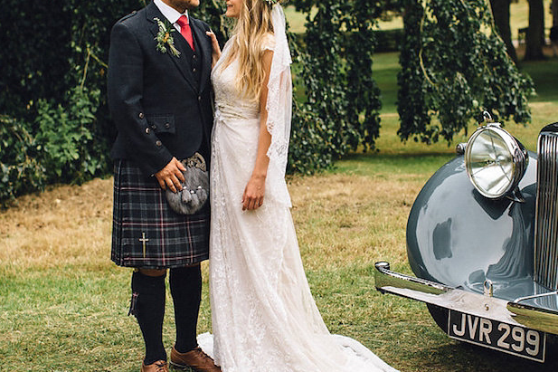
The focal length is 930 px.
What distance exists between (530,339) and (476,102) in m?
7.10

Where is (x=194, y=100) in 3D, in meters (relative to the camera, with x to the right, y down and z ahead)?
(-0.36, -0.36, 3.98)

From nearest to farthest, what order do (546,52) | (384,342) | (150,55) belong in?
(150,55) → (384,342) → (546,52)

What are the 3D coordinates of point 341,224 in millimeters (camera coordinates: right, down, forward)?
(500, 311, 7454)

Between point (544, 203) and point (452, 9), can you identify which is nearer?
point (544, 203)

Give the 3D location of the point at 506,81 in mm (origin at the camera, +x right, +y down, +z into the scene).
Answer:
(2638, -1204, 10639)

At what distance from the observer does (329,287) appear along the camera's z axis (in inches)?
223

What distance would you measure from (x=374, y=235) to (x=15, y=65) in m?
3.91

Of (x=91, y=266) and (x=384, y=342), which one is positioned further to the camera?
(x=91, y=266)

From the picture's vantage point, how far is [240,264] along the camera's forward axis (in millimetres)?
3997

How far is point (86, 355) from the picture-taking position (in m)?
4.62

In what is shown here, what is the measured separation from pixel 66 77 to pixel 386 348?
201 inches

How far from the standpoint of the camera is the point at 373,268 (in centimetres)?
604

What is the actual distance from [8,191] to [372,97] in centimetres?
486

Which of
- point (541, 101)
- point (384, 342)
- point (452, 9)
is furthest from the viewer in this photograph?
point (541, 101)

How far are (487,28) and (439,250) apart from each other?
720 centimetres

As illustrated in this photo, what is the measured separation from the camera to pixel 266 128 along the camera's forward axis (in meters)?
3.92

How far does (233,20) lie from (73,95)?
15.7ft

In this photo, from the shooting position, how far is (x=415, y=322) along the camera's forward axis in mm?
4980

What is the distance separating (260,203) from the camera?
13.0ft

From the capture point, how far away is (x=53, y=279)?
6159mm

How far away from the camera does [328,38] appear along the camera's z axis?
10.4 meters

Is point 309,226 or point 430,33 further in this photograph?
point 430,33
